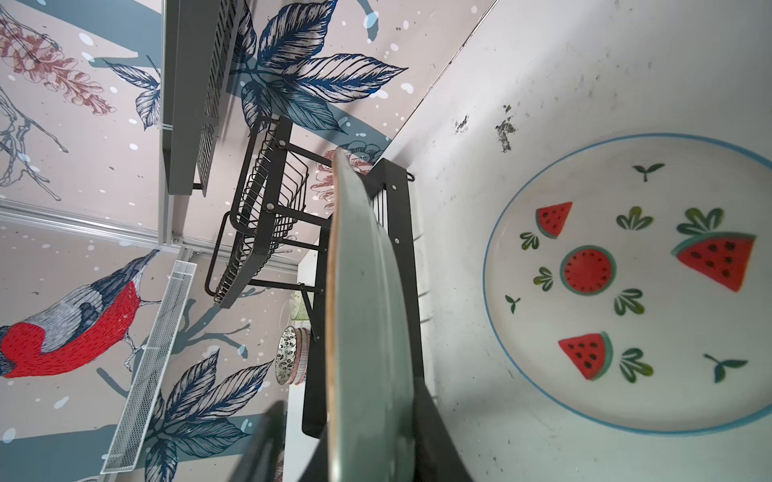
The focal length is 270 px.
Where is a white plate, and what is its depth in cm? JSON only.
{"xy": [666, 305], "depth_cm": 18.6}
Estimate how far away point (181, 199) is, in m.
0.742
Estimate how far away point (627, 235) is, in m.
0.214
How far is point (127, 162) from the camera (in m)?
0.646
